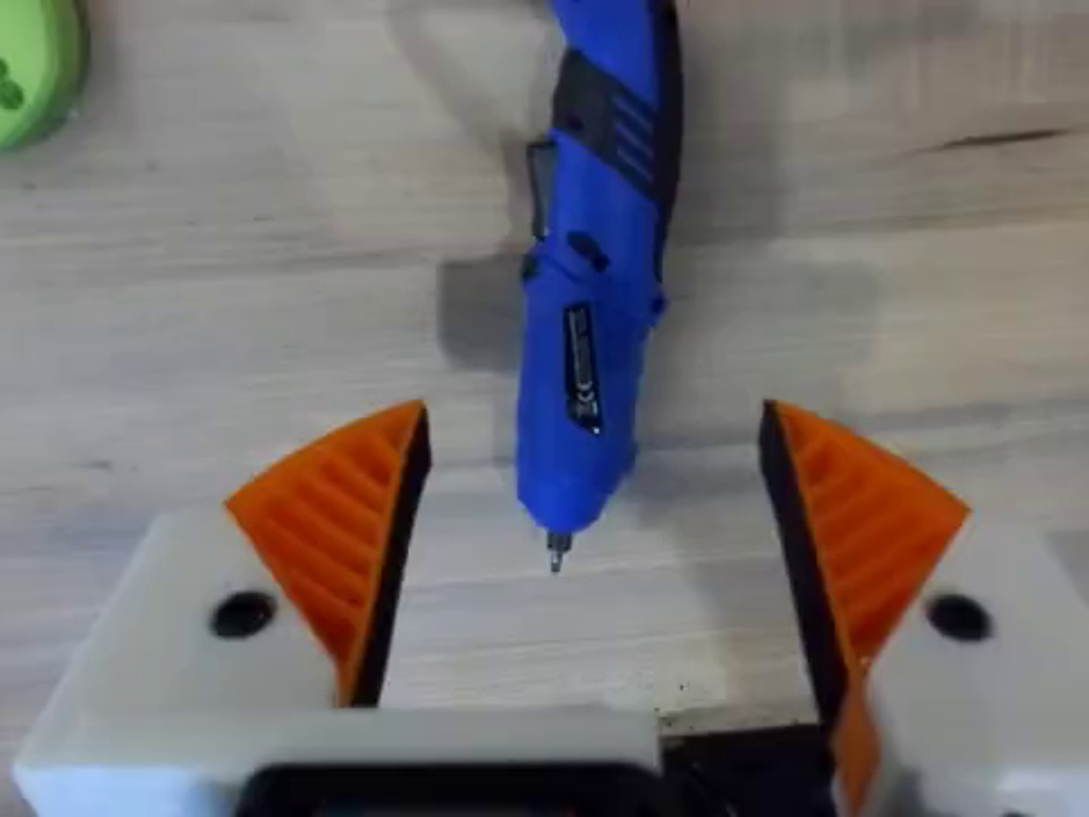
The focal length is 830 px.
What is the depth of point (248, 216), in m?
0.315
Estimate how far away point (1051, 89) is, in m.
0.318
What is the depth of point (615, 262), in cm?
29.0
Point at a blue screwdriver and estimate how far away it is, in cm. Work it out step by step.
Location: (604, 162)
Opposite edges: (523, 280), (661, 289)
Size in the image = sqrt((661 - 523)^2 + (289 - 280)^2) = 138 px
Physical size: about 5.0 cm
Distance = focal length * physical size / size in the image = 830 * 5.0 / 138 = 30.1 cm
